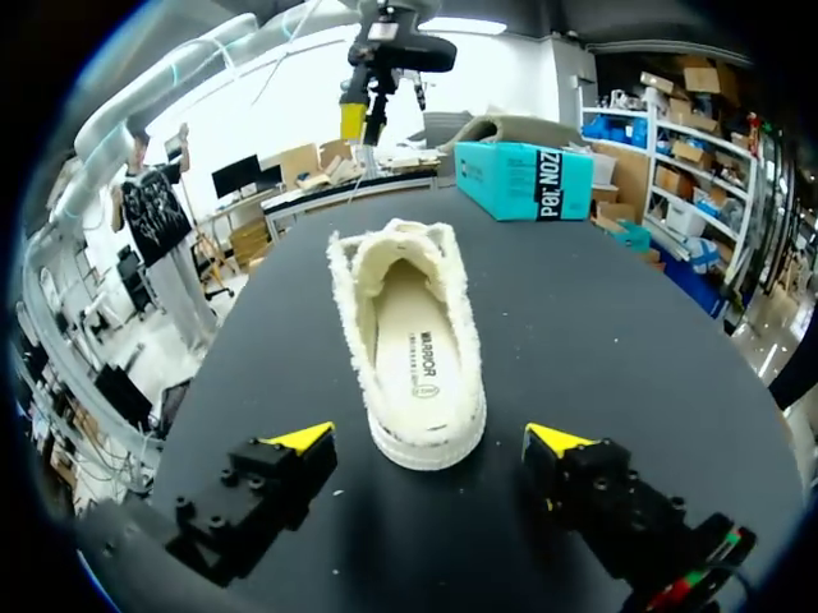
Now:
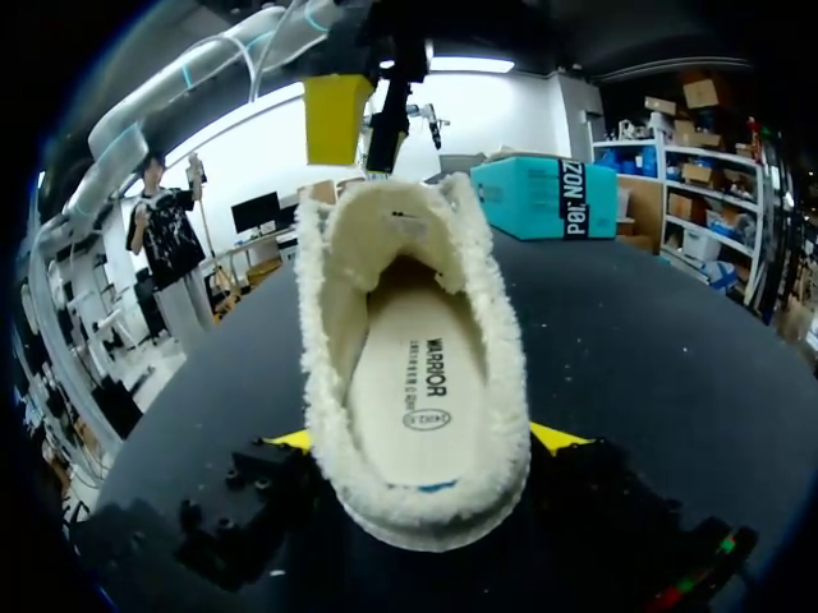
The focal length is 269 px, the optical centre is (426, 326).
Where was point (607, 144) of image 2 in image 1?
[598, 111]
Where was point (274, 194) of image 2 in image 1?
[254, 157]
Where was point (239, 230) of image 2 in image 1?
[220, 195]
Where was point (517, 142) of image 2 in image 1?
[504, 101]
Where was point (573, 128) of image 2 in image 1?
[563, 91]
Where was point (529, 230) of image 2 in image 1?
[505, 212]
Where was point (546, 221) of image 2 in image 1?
[521, 204]
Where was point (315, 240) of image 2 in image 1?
[347, 278]
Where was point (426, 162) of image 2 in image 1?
[409, 120]
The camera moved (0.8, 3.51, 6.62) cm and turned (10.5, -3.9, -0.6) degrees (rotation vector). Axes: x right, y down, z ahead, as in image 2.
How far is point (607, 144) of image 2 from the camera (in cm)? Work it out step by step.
Same point in image 1: (598, 111)
Lens distortion: too large to triangulate
Depth ≈ 224.0 cm
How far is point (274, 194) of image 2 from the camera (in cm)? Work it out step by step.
Same point in image 1: (254, 157)
Lens distortion: too large to triangulate
Depth ≈ 245.0 cm
